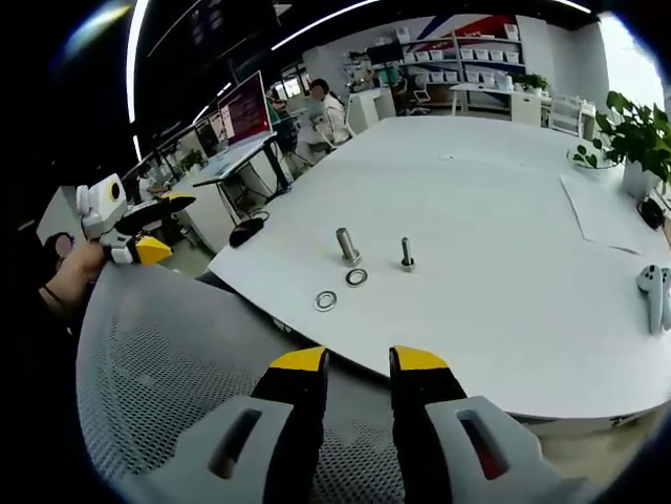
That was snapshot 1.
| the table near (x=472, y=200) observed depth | 15.9 inches |
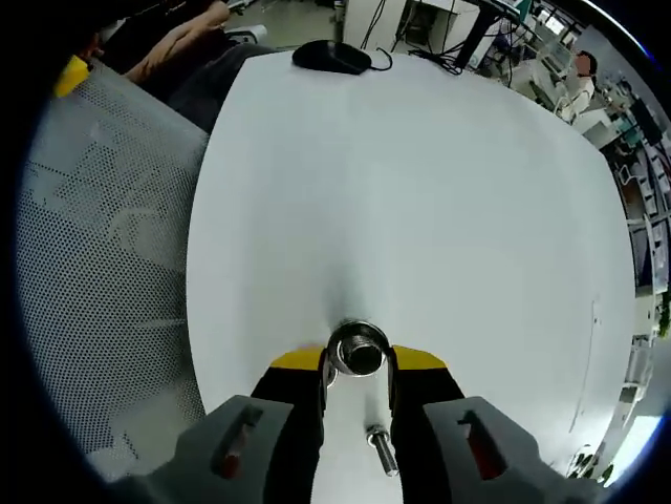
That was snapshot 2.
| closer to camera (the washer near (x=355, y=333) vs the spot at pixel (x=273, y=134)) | The washer near (x=355, y=333) |
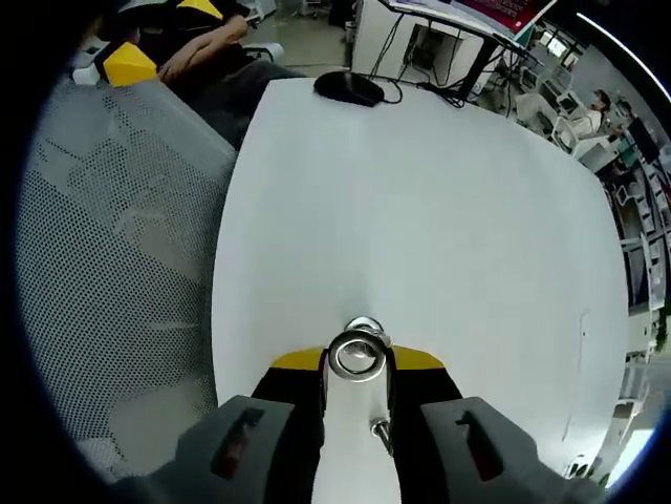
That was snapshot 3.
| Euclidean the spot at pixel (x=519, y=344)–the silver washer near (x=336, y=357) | 9.6 inches |
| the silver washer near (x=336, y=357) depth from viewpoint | 4.5 inches |
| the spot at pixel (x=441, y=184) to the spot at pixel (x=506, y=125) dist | 12.4 inches |
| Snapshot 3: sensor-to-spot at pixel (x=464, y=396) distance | 6.9 inches |
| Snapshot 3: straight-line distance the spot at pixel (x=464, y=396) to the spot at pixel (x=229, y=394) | 9.4 inches |
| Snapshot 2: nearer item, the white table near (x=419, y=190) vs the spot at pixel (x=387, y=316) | The spot at pixel (x=387, y=316) |
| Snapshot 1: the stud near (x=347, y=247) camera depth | 13.7 inches |
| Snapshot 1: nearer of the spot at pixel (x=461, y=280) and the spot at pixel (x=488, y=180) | The spot at pixel (x=461, y=280) |
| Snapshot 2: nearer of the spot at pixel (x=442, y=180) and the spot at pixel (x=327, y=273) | The spot at pixel (x=327, y=273) |
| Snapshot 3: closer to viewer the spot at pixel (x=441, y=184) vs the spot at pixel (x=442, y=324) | The spot at pixel (x=442, y=324) |
